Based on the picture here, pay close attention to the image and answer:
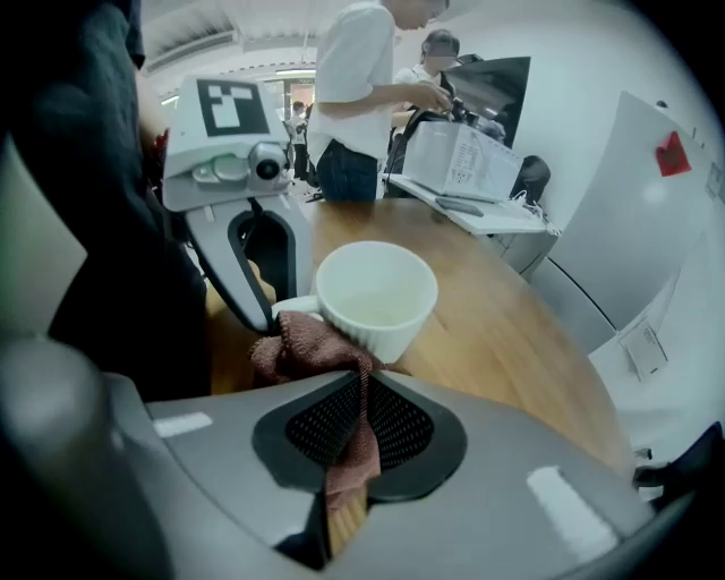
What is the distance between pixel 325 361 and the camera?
0.113 m

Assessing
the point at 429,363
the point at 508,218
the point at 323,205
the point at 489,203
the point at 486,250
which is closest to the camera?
the point at 429,363

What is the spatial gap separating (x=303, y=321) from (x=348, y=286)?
0.206 ft

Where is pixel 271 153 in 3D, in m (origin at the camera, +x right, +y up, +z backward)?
(-0.066, 0.097, -0.094)

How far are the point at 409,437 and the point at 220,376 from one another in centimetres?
19.5

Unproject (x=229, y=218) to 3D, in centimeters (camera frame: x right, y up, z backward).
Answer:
(-9.5, 5.1, -9.7)

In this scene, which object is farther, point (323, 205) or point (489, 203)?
point (489, 203)

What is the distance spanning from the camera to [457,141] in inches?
16.19

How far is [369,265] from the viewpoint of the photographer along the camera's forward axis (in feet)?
0.515

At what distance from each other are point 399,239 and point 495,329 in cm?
25.2

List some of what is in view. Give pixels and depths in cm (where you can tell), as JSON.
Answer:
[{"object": "reddish-brown cloth", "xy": [313, 344], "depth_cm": 11.5}, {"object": "mug", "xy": [374, 295], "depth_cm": 16.8}, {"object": "person", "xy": [363, 80]}]

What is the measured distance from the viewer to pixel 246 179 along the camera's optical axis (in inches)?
3.88

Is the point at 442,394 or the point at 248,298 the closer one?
the point at 442,394

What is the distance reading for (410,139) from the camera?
58.5cm

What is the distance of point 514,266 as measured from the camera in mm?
1114

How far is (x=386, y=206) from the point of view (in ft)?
1.627

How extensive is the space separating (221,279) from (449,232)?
1.563 feet

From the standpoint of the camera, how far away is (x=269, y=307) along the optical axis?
10.9 cm
